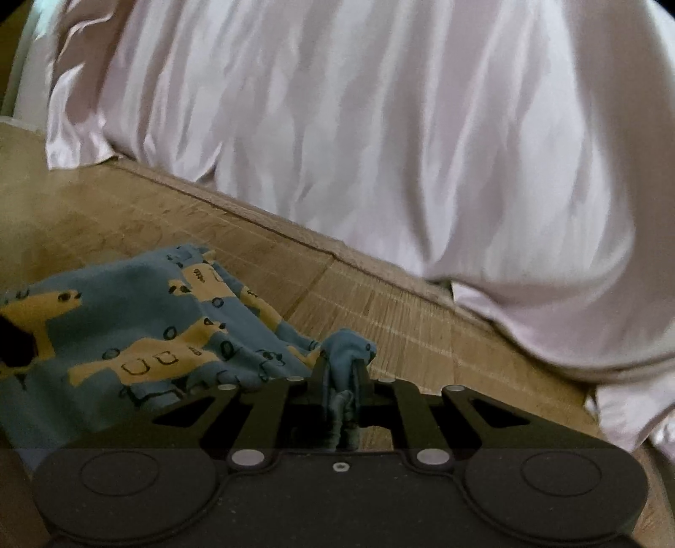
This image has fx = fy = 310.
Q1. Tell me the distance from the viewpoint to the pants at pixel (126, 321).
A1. Around 0.162 m.

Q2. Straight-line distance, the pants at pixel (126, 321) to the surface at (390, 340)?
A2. Somewhere around 0.240 m.

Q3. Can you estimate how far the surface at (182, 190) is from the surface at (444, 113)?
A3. They're about 0.418 m apart.

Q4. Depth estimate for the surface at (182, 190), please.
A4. I'd estimate 0.450 m.

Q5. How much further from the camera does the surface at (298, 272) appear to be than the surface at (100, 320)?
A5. It's 0.215 m deeper.

